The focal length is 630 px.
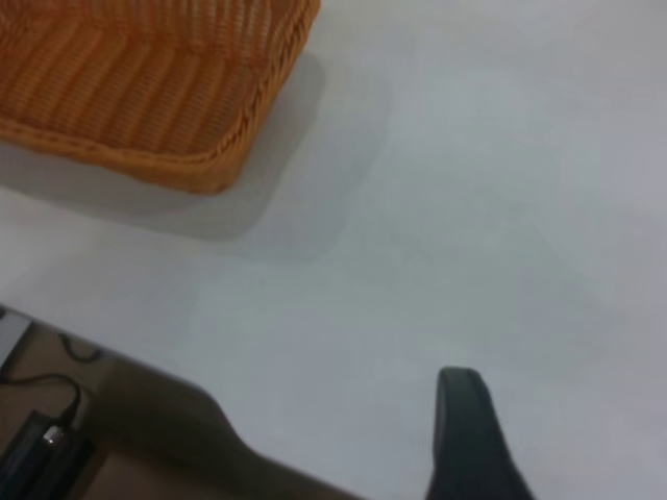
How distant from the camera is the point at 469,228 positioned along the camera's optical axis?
473 millimetres

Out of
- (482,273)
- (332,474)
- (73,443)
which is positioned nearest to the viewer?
(332,474)

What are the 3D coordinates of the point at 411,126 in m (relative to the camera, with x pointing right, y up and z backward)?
(0.067, 0.104, -0.513)

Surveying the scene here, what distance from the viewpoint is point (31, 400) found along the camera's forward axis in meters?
1.127

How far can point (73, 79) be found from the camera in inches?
20.20

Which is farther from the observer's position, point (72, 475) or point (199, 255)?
point (72, 475)

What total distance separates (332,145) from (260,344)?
17.2cm

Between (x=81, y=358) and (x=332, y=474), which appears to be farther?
(x=81, y=358)

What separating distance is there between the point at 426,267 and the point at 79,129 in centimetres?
28.5

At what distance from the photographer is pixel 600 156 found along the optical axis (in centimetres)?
50.1

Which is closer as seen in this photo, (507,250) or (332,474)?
(332,474)

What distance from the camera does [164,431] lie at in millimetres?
1100

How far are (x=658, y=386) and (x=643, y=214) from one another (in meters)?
0.132

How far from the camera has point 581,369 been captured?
0.427 m

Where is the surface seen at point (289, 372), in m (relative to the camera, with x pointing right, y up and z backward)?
(-0.026, -0.079, -0.424)

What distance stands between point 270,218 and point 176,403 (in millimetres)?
741

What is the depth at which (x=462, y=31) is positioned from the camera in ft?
1.829

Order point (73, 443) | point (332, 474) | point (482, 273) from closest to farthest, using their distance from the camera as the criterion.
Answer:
point (332, 474)
point (482, 273)
point (73, 443)

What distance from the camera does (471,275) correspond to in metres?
0.456

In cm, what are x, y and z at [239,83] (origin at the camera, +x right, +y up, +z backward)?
(-7.2, 13.9, -51.4)

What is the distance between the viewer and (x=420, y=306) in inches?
17.52

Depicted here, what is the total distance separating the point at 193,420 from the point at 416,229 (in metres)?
0.766

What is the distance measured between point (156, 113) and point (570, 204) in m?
0.326
